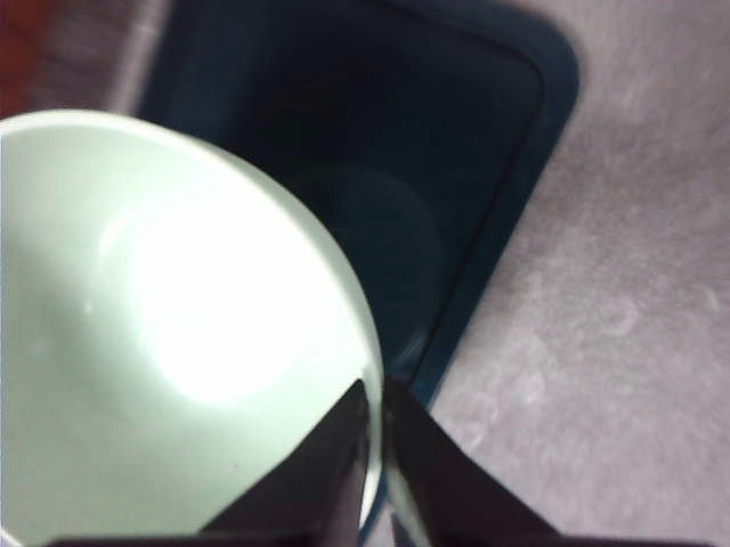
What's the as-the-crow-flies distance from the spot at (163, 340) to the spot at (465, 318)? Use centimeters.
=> Between the spot at (163, 340) and the spot at (465, 318), the distance is 10.6 cm.
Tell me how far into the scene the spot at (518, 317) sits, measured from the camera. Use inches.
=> In camera coordinates, the spot at (518, 317) has a depth of 7.6 in.
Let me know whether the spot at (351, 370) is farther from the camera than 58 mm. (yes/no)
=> yes
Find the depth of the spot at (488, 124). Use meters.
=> From the viewpoint of this photo, the spot at (488, 124) is 0.181 m away.
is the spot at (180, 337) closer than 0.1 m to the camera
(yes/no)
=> no
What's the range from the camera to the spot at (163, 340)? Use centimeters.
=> The spot at (163, 340) has a depth from the camera of 17.1 cm.
